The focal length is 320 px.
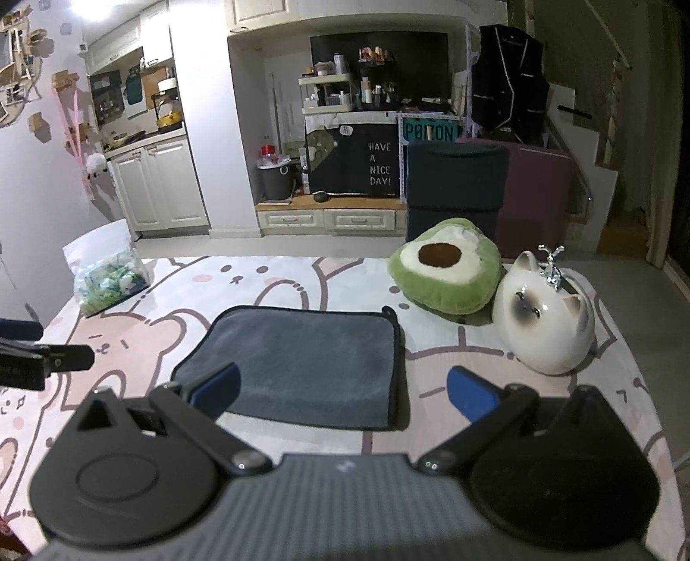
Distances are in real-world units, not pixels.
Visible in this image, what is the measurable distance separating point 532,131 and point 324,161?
1.37m

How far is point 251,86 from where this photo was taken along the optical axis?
1848mm

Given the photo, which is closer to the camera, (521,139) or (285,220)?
(521,139)

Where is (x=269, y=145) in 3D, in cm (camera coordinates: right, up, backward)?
(-55.5, 108.6, -213.5)

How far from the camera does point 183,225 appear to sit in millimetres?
2416

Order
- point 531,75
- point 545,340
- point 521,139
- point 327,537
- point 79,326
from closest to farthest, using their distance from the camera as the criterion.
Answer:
point 327,537
point 545,340
point 79,326
point 531,75
point 521,139

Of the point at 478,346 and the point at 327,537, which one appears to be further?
the point at 478,346

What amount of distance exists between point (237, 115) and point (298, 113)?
22.16 inches

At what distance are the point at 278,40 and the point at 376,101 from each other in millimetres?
955

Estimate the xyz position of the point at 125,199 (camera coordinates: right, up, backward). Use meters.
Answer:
(-1.975, 0.847, -2.308)

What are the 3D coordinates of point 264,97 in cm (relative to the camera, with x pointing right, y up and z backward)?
(-60.7, 147.6, -204.8)

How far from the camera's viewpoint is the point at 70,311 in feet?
1.84

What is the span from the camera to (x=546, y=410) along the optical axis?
3.05 inches

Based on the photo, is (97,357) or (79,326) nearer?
(97,357)

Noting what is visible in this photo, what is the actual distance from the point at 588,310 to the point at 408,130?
174.3cm

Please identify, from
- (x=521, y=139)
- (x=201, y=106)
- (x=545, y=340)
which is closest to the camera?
(x=545, y=340)

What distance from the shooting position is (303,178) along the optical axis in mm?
2207

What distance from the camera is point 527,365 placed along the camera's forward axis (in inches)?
15.14

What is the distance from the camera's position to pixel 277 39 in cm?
176.1

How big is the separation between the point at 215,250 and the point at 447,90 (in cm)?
205.9

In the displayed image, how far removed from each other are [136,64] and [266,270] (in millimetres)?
2987

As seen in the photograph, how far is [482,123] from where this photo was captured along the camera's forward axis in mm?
1560

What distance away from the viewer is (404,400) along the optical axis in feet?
1.23
